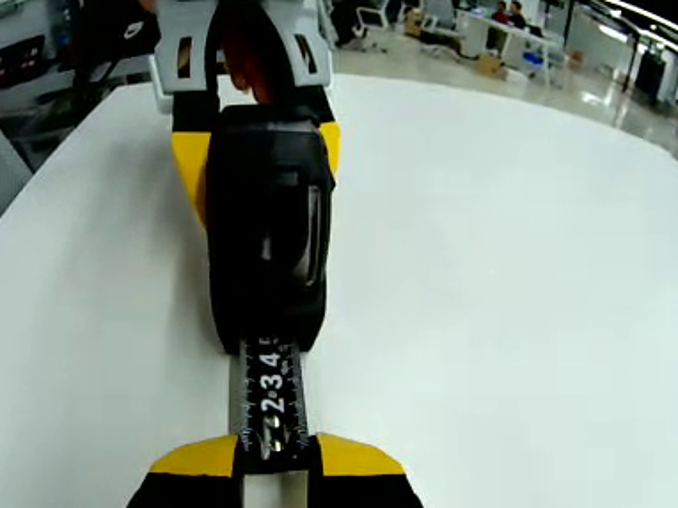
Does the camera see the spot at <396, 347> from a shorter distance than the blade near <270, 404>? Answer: nope
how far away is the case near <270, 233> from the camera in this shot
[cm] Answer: Depth: 13.6 cm.
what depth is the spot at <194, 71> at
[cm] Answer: Close to 17.0 cm.
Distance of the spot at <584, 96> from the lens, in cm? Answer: 362.3 cm from the camera.
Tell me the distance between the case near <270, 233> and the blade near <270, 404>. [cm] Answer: It comes to 6.1 cm.
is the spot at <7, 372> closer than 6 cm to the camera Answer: nope
